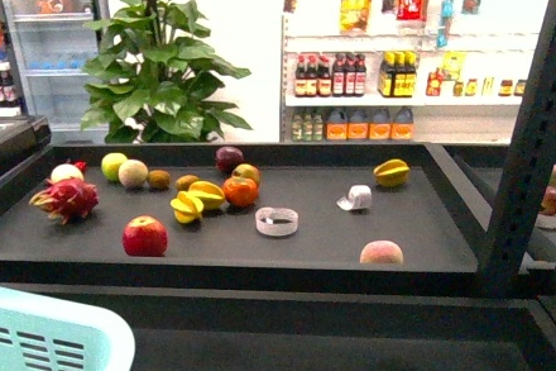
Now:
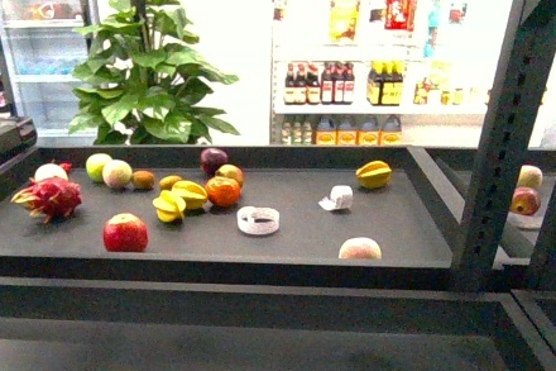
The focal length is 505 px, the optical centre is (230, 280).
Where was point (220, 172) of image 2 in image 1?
[237, 172]
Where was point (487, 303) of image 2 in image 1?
[513, 309]
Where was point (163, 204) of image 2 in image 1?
[181, 205]
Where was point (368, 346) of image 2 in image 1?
[394, 353]
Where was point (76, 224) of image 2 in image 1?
[93, 226]
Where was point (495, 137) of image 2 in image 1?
[526, 143]
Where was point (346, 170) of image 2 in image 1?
[363, 168]
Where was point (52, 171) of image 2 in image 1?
[68, 172]
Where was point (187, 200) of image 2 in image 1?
[205, 201]
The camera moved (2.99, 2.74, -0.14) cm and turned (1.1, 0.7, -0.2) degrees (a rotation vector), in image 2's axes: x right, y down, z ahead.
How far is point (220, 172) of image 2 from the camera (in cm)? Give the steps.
Same point in image 1: (237, 172)
Lens distortion: small
Without the rotation = (237, 172) rotated by (-1.1, -0.7, 0.2) degrees = (231, 182)
Shift in x = 231 − 220 = 11 px
Pixels from centre = 231 − 230 = 1 px
Depth = (focal length × move right − pixels from centre × move ahead) / shift = (505 × 2.99 − 1 × (-0.14)) / 11 = (1509.95 − (-0.14)) / 11 = 1510.09 / 11 = 137.3 cm
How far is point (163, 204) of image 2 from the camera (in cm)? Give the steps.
Same point in image 1: (181, 205)
Lens distortion: small
Without the rotation = (181, 205) rotated by (-1.1, -0.7, 0.2) degrees = (175, 215)
Shift in x = 175 − 163 = 12 px
Pixels from centre = 175 − 230 = -55 px
Depth = (focal length × move right − pixels from centre × move ahead) / shift = (505 × 2.99 − (-55) × (-0.14)) / 12 = (1509.95 − 7.7) / 12 = 1502.25 / 12 = 125.2 cm
